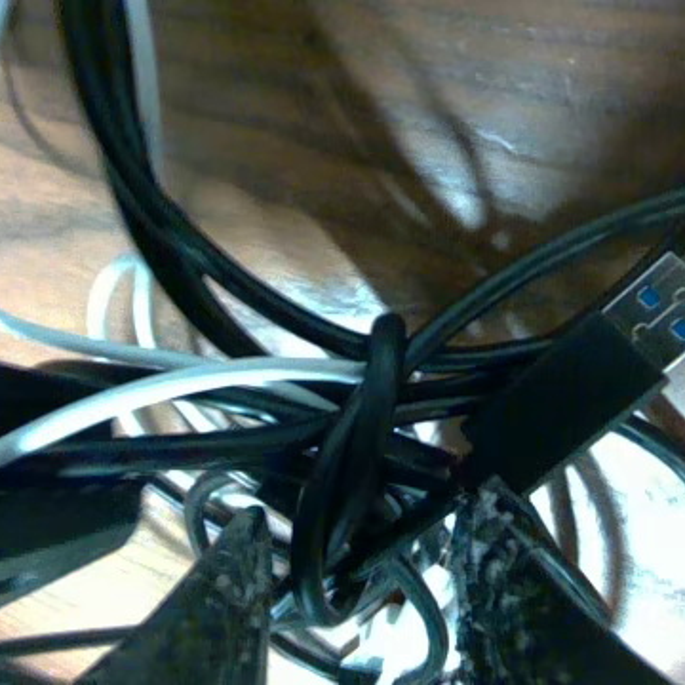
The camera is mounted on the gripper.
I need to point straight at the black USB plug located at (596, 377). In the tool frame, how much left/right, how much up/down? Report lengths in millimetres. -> right by 36 mm and up by 29 mm
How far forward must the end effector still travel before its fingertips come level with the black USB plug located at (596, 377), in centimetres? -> approximately 0.8 cm
